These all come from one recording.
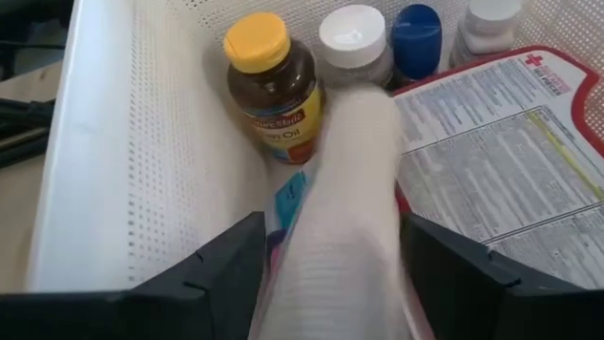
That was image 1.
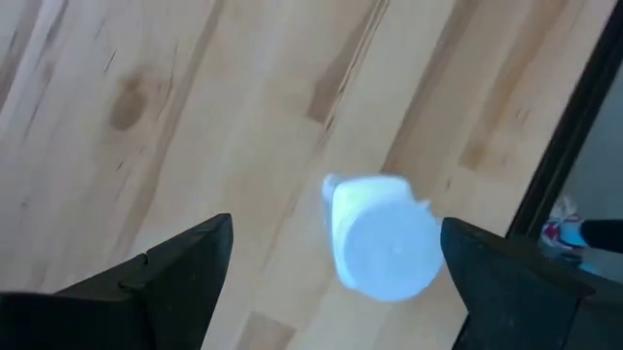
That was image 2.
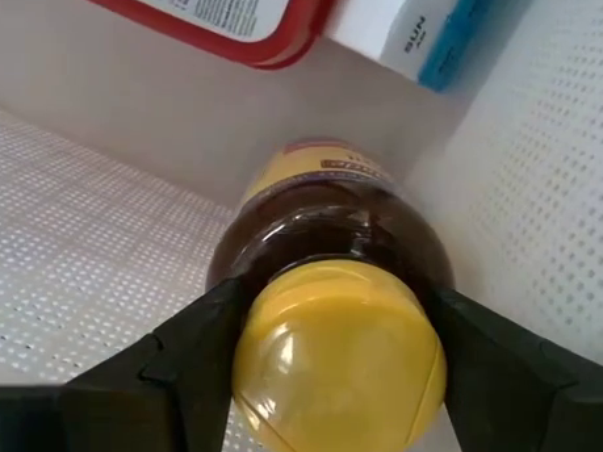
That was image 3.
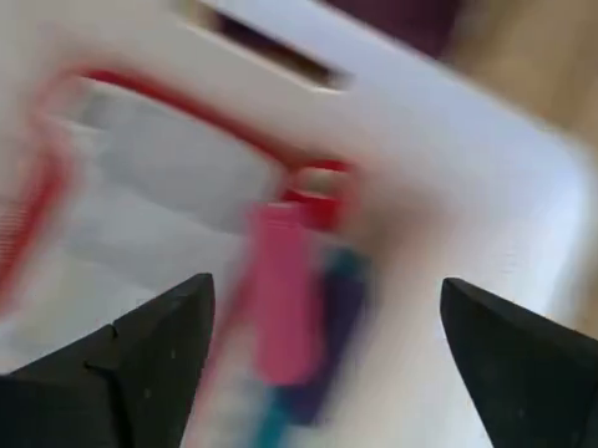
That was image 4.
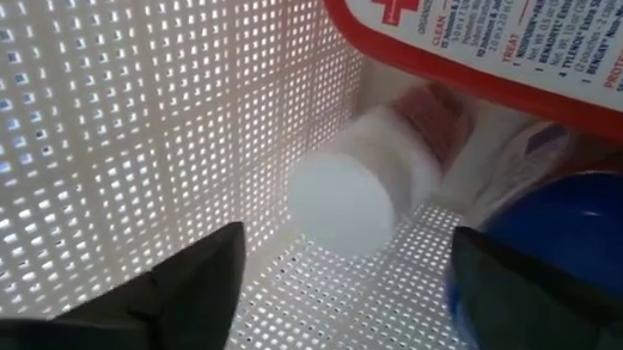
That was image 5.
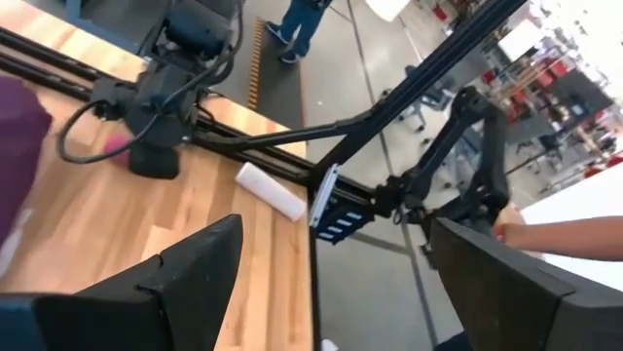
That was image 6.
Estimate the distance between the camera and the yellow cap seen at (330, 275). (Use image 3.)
Depth: 84 mm.
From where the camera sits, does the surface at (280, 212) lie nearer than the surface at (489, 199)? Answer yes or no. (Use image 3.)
yes
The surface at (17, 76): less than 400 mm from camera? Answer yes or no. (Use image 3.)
yes
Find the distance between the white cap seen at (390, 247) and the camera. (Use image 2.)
120 mm, roughly.
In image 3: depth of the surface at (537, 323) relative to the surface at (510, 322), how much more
That's about 21 mm.
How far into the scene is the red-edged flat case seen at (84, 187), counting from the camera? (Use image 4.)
It's about 251 mm away.
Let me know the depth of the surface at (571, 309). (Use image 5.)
I'd estimate 64 mm.
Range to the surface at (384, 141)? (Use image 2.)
Its depth is about 200 mm.
